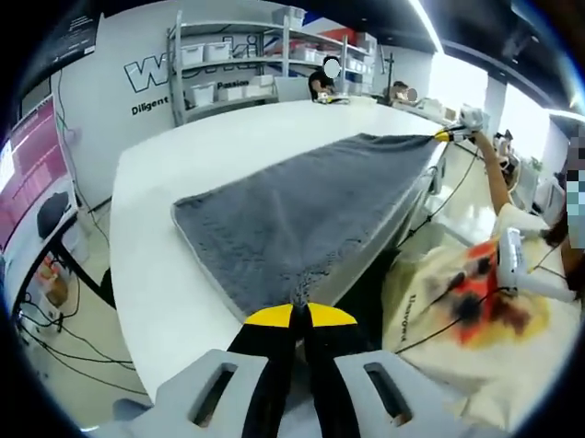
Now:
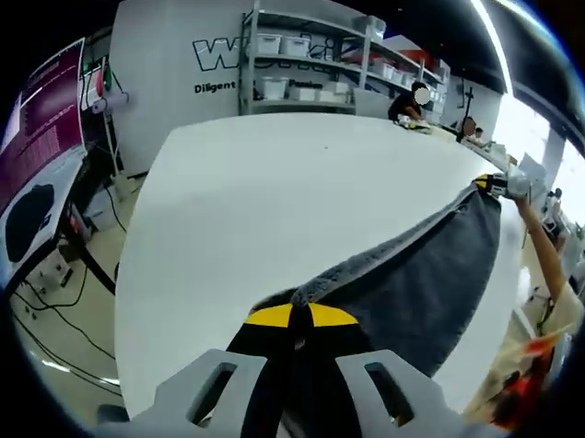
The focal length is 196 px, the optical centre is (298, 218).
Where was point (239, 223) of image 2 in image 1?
[186, 194]
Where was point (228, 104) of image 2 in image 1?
[164, 119]
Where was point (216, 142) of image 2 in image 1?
[162, 153]
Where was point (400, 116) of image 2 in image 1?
[319, 94]
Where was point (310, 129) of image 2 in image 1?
[233, 126]
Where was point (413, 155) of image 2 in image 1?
[319, 125]
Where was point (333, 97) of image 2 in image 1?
[260, 90]
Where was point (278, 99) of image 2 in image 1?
[209, 104]
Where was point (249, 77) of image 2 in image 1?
[179, 89]
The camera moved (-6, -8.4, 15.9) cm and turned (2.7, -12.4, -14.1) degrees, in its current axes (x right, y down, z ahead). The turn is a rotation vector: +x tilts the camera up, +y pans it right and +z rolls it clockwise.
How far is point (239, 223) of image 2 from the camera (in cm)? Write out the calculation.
Same point in image 1: (186, 194)
Lens distortion: too large to triangulate
Depth by eye: about 24.6 cm
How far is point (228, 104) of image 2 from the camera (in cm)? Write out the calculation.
Same point in image 1: (164, 119)
Lens distortion: too large to triangulate
Depth by eye: about 212.4 cm
